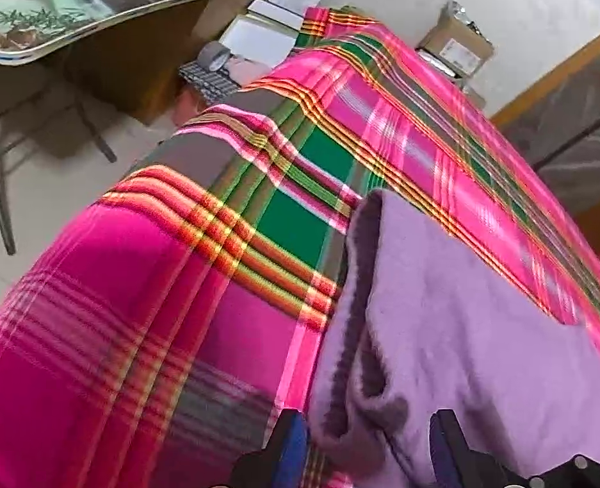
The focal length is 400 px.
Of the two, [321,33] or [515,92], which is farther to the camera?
[515,92]

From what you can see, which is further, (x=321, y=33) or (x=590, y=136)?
(x=590, y=136)

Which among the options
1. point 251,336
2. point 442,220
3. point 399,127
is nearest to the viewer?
point 251,336

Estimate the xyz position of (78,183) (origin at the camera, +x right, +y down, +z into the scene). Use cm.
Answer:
(-57.8, -17.9, 90.7)

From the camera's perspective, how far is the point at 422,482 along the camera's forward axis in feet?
0.432

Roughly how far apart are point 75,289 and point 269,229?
0.316 ft

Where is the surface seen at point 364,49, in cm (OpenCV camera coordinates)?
(6.3, -22.4, 41.0)

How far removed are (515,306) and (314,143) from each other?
191 mm

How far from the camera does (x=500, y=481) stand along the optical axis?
0.222ft

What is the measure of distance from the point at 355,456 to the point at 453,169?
1.048ft

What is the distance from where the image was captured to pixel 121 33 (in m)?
0.941

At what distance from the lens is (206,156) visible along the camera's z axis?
0.192 m

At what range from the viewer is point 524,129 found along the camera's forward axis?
160.4cm

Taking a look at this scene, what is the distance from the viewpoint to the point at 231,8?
105.7 centimetres

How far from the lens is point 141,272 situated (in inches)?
5.60

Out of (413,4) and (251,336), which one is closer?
(251,336)

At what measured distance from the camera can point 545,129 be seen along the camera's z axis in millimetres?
1560

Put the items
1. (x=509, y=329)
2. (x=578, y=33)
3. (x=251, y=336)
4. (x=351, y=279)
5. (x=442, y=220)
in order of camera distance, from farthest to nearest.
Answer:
(x=578, y=33), (x=442, y=220), (x=509, y=329), (x=351, y=279), (x=251, y=336)

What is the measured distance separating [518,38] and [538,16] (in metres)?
0.122

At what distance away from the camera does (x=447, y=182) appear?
13.80 inches

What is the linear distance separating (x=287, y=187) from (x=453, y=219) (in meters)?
0.167

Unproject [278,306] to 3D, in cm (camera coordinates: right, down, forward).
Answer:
(-1.0, 2.7, 17.0)

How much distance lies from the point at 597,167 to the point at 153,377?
2138mm
